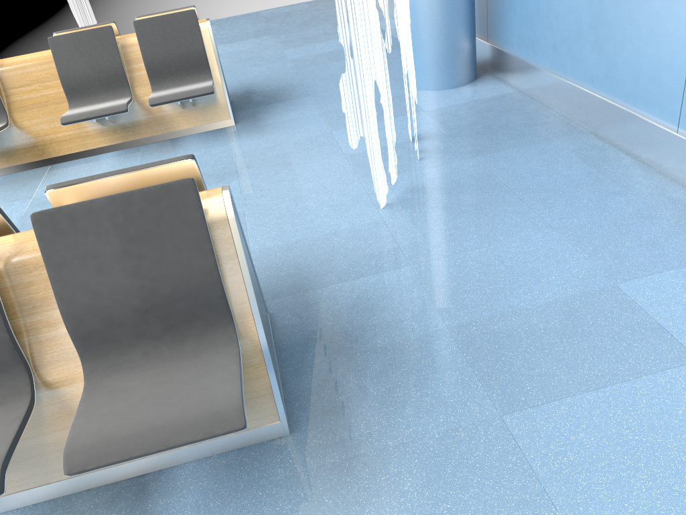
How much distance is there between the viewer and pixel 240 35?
26.5ft

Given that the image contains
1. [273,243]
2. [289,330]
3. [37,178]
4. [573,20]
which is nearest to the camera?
[289,330]

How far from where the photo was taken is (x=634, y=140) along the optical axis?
338cm

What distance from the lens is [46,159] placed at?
4772 millimetres

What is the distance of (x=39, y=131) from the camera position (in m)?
4.73

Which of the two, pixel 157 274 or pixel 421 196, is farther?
pixel 421 196

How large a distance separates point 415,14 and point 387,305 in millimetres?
2985

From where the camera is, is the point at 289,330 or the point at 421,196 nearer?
the point at 289,330

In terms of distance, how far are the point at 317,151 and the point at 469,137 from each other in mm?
1047

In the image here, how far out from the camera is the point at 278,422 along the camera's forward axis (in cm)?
205

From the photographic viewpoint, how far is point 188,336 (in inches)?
75.2

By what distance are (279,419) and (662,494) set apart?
3.89 feet

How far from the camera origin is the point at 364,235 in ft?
10.2

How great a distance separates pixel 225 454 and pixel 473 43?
398 centimetres

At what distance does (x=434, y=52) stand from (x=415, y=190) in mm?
1811

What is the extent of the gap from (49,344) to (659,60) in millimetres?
3104

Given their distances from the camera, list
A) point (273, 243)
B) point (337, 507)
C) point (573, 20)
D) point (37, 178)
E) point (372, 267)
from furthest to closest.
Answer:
point (37, 178) → point (573, 20) → point (273, 243) → point (372, 267) → point (337, 507)

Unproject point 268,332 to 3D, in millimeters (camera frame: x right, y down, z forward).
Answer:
(-297, 303, 2385)

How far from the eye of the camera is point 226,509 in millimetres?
1849

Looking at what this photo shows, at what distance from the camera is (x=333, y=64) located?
20.0 feet

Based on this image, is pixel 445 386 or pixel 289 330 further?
pixel 289 330

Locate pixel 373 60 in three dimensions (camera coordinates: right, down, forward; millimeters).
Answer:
(154, -995, 2995)

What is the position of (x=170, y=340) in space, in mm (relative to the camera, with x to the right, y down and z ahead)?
(-553, 267, 1903)
